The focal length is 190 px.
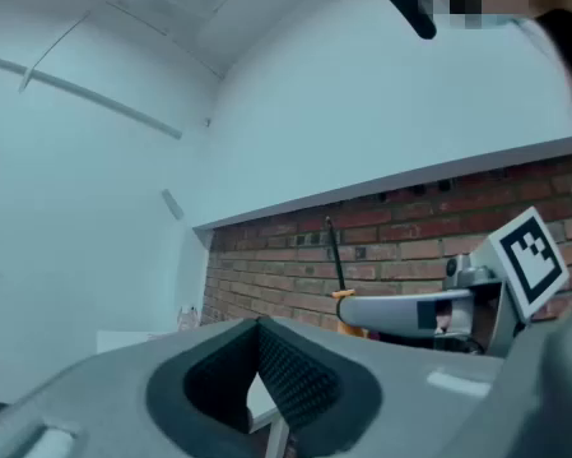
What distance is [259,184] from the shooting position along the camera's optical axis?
799mm

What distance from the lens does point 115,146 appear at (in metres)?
0.899

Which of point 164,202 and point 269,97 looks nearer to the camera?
point 269,97

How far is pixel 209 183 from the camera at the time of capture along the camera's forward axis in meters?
1.133

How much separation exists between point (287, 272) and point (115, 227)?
1039 mm

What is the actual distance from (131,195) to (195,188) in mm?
435

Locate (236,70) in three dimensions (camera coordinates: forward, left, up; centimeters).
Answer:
(149.6, 43.2, 152.9)

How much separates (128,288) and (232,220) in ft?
2.581

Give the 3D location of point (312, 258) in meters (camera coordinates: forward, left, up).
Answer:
(0.726, -0.102, -0.111)

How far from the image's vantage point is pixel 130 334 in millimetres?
729

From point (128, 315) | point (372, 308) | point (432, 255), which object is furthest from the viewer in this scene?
point (128, 315)

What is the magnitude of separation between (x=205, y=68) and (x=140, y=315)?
226.1 cm

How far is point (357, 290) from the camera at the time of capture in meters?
0.594

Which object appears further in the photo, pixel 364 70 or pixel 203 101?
pixel 203 101

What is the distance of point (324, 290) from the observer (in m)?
0.663

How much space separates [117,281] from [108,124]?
3.410 feet

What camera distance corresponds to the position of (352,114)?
58.7 cm

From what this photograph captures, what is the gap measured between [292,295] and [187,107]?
5.284 ft

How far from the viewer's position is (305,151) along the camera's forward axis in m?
0.679

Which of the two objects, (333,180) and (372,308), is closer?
(372,308)

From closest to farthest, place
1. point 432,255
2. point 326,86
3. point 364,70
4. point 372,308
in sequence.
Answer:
point 372,308, point 432,255, point 364,70, point 326,86

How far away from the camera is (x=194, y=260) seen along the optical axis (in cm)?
115.1

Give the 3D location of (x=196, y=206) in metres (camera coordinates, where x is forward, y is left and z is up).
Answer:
(1.176, 0.586, 0.153)
